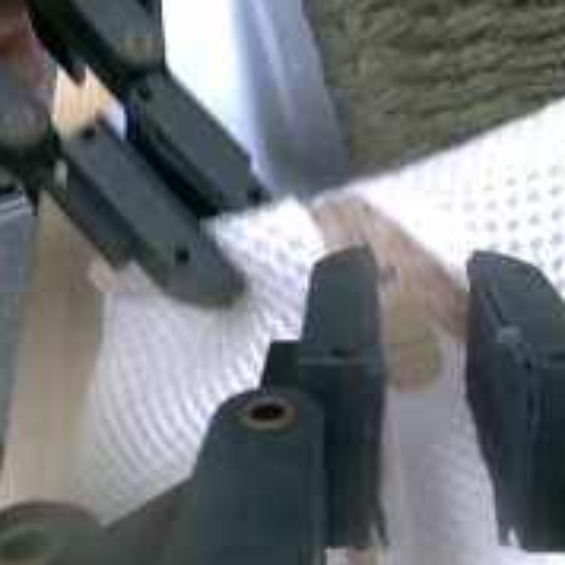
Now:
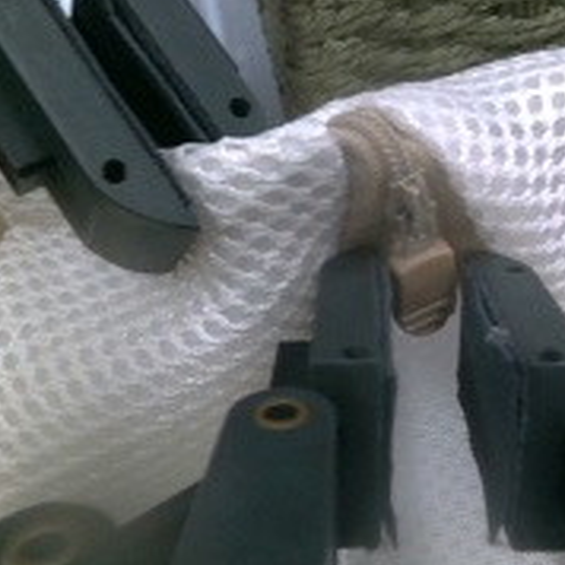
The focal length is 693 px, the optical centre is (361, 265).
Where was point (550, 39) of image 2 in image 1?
out of view
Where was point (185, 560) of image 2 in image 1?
on the gripper
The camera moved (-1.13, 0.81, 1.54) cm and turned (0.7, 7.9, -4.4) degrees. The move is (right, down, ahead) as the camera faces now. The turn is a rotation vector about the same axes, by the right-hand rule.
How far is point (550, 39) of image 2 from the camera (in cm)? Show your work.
In image 1: out of view, so can't triangulate
Estimated depth ≈ 17.9 cm
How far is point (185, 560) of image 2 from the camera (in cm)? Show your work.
In image 1: it moves with the camera, so can't triangulate
Estimated depth ≈ 5.1 cm
